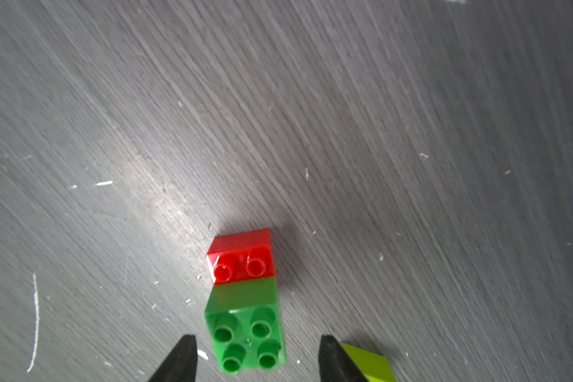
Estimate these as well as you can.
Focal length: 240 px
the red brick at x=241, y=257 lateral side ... left
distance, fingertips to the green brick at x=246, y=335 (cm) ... 1.3
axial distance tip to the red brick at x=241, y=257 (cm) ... 3.1
